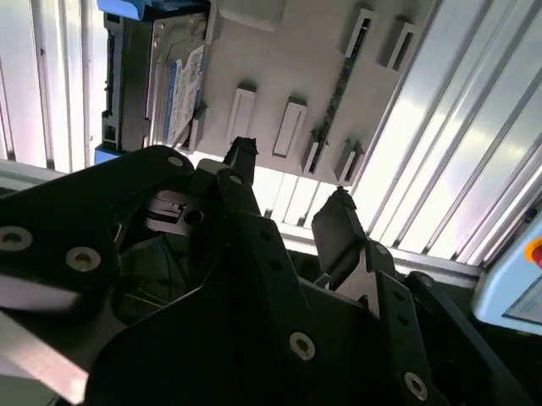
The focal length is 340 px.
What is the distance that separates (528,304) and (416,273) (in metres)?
0.405

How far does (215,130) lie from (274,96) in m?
0.065

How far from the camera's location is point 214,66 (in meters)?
0.290

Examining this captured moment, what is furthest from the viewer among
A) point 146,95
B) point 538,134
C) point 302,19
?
point 538,134

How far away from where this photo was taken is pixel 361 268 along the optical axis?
4.39 inches

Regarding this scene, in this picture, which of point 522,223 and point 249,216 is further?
point 522,223

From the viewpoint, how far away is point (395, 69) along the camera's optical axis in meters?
0.271

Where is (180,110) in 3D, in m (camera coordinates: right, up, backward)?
(-0.061, 0.063, -0.232)

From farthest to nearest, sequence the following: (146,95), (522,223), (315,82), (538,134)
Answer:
(522,223)
(538,134)
(315,82)
(146,95)

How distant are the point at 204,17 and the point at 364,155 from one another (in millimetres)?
176

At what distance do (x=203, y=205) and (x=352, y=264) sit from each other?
0.058 m

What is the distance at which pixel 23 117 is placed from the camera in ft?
1.075

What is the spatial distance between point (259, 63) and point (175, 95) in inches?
4.26

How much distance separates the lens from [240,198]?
0.346 ft

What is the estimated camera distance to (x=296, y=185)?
0.363 metres

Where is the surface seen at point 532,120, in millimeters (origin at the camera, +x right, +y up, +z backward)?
(252, 78, -319)

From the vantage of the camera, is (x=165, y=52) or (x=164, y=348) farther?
(x=165, y=52)

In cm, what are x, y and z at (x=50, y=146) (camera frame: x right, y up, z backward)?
(-22.7, 5.7, -34.5)

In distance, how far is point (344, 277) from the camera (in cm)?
12.4

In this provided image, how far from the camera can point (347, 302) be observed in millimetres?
91

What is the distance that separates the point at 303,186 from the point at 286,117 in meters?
0.087

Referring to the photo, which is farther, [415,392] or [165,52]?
[165,52]

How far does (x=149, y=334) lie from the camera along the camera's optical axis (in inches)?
2.42
